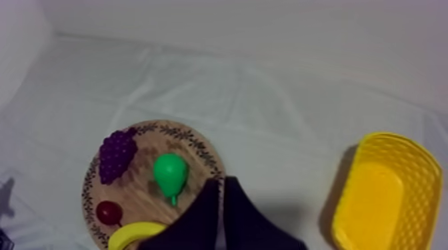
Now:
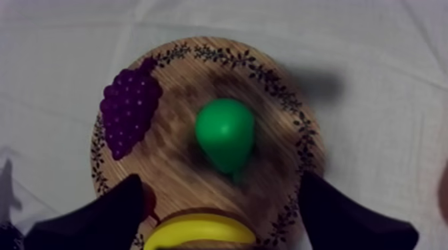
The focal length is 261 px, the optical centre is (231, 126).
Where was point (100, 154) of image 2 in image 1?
[90, 182]
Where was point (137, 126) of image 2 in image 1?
[119, 165]
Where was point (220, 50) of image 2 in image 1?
[174, 129]
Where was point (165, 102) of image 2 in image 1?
[138, 156]
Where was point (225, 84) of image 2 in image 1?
[175, 148]
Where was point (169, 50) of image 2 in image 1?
[145, 126]
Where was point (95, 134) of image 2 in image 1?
[90, 169]
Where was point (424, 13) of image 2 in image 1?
[311, 107]
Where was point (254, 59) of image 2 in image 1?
[193, 135]
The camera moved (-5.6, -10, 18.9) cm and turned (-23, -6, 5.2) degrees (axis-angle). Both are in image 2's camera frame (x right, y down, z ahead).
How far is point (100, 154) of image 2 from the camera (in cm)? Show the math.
In image 1: (90, 182)
Lens distortion: too large to triangulate
Estimated depth ~ 32.6 cm
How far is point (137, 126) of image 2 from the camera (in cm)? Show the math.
In image 1: (119, 165)
Lens distortion: too large to triangulate
Estimated depth ~ 29.3 cm
